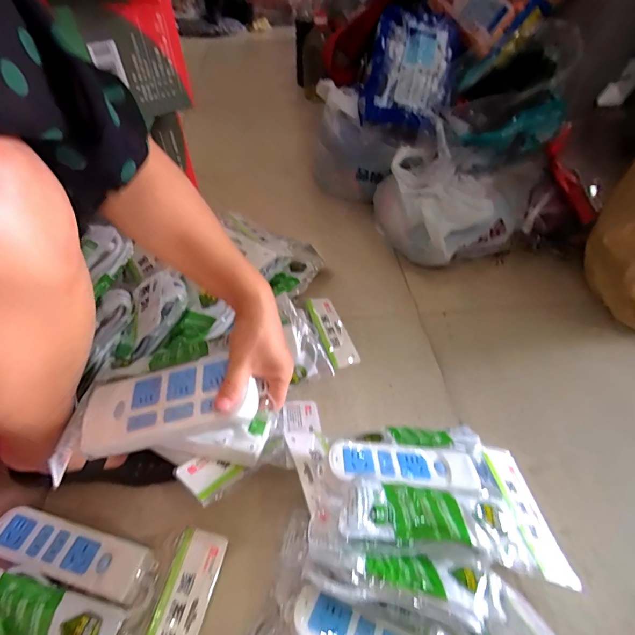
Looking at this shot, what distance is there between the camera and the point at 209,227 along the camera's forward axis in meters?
0.343

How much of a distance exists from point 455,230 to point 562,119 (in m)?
0.310

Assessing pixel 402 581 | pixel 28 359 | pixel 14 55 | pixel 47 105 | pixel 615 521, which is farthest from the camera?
pixel 615 521

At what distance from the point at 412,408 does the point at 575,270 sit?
49.9cm

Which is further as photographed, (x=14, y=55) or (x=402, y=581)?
(x=402, y=581)

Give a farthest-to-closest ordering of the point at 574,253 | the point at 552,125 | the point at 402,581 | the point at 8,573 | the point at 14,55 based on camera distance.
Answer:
the point at 574,253 → the point at 552,125 → the point at 8,573 → the point at 402,581 → the point at 14,55

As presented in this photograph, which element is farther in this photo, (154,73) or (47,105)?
(154,73)

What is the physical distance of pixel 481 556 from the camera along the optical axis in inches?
14.19

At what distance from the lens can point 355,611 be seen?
345 millimetres

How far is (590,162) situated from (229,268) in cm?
78.1

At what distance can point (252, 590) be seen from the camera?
422 mm

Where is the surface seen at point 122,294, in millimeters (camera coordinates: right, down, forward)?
(-253, -30, 478)

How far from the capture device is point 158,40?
16.57 inches

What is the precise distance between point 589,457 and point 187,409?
1.858ft

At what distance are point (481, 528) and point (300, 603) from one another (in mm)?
186

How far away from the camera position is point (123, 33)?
1.255 ft

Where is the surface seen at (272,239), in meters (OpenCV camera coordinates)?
(-0.075, -0.130, 0.616)

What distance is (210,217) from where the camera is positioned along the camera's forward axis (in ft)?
1.144

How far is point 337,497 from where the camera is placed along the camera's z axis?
398 mm

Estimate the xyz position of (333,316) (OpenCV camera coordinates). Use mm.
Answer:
(30, -3, 698)

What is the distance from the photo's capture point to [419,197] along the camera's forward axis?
75.6 cm

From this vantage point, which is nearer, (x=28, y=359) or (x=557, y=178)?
(x=28, y=359)

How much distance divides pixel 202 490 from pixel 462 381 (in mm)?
450
